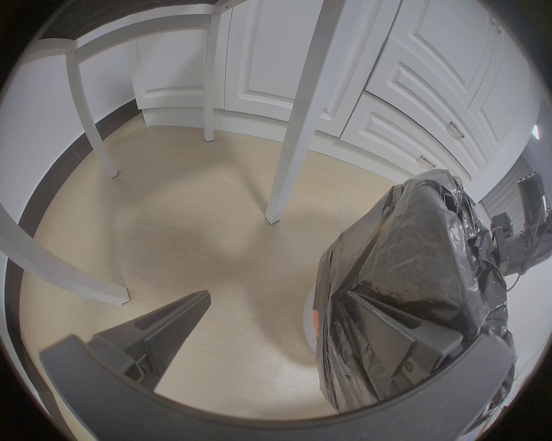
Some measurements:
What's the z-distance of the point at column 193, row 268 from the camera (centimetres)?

23.2 cm

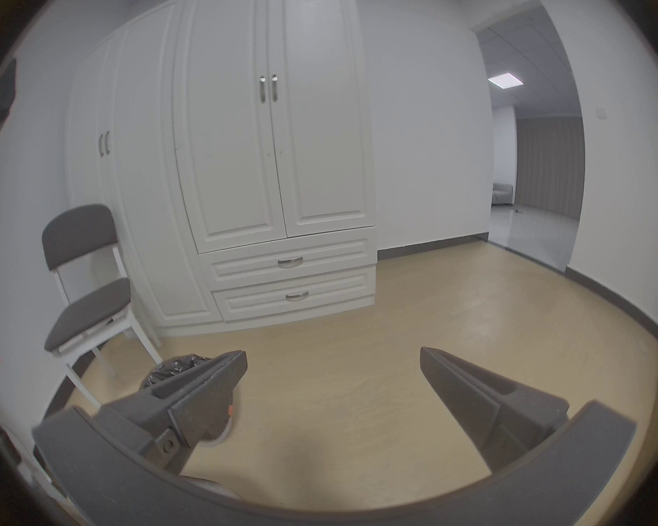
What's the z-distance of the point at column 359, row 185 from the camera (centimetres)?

75.0 cm

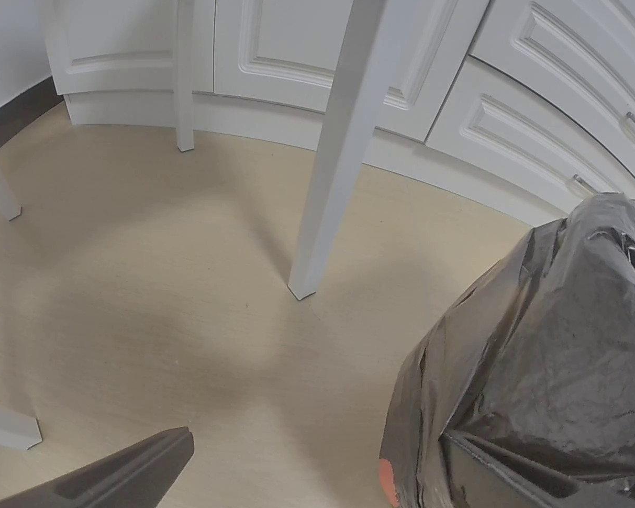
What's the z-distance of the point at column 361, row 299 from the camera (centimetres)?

32.5 cm

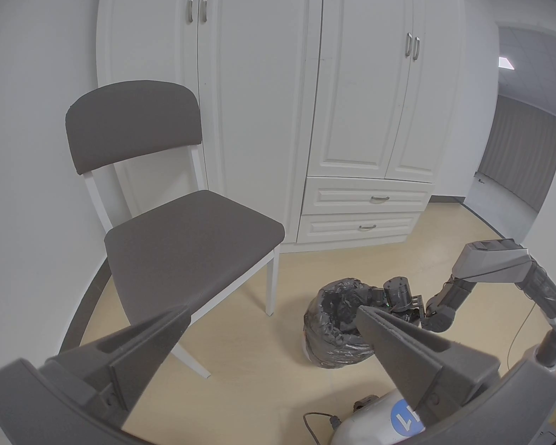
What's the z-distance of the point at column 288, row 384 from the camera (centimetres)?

48.2 cm

